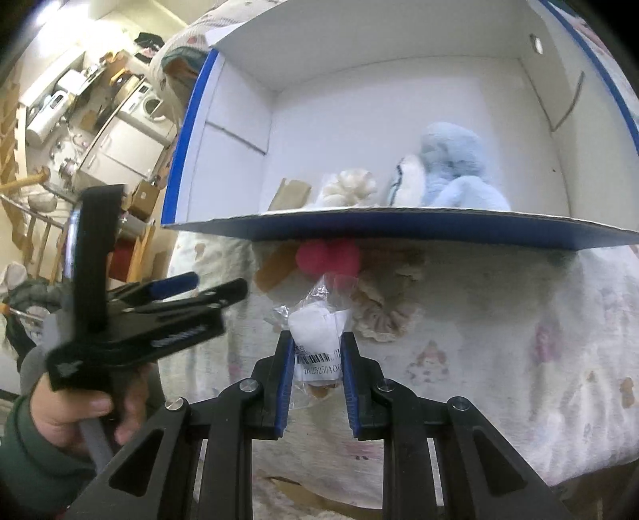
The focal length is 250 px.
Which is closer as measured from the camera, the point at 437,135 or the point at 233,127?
the point at 437,135

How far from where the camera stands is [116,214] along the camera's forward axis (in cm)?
9.8

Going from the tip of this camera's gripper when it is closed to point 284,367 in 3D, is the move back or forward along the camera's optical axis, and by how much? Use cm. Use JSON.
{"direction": "back", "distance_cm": 4.0}

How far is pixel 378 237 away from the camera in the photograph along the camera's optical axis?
0.176 metres

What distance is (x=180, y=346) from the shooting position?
0.408 ft

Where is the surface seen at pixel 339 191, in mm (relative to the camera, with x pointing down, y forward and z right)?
(-66, 180, 16)

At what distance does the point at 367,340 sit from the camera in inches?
6.89

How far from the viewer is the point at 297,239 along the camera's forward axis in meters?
0.225

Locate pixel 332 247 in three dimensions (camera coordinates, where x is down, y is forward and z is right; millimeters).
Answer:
(-22, 180, 10)

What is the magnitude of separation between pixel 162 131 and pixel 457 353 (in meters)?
3.060

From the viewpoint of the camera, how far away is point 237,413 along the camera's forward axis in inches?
2.50

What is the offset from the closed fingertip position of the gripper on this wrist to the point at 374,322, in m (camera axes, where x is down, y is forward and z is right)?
(-0.005, 0.036, 0.038)

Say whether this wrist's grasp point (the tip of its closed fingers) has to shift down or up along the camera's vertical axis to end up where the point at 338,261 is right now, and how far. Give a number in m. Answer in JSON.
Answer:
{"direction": "up", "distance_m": 0.048}

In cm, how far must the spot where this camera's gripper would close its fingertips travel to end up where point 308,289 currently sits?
8.7

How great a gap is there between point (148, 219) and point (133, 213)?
14.8cm

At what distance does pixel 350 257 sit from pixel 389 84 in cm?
19.5

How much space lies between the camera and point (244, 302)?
0.239 m

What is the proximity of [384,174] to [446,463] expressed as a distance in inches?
8.16

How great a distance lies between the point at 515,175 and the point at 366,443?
0.241m

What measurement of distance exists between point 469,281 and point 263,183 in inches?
9.29

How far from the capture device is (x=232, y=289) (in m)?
0.188

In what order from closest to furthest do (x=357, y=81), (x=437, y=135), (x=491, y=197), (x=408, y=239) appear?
(x=491, y=197) → (x=437, y=135) → (x=408, y=239) → (x=357, y=81)

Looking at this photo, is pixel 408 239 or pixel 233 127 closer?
pixel 408 239

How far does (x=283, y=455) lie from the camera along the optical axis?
177 millimetres

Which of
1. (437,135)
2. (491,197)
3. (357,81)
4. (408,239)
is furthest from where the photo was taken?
(357,81)

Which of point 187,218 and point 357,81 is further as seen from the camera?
point 357,81

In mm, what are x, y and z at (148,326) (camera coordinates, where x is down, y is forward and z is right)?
(27, 110, -93)
